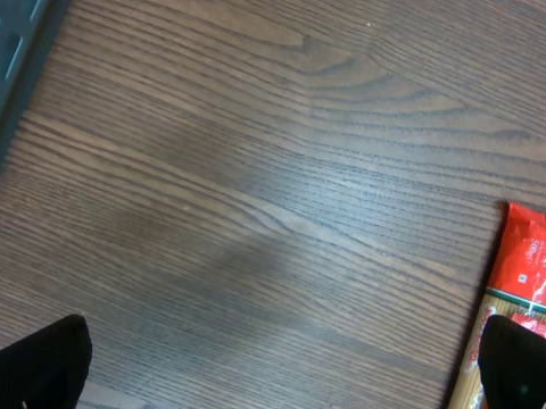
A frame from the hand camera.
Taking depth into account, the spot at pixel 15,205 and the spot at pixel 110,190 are 7 centimetres apart.
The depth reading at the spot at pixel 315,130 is 27 centimetres.
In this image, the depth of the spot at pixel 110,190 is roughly 26 centimetres.
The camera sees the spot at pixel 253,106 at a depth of 26 centimetres.
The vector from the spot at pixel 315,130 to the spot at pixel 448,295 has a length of 16 centimetres.
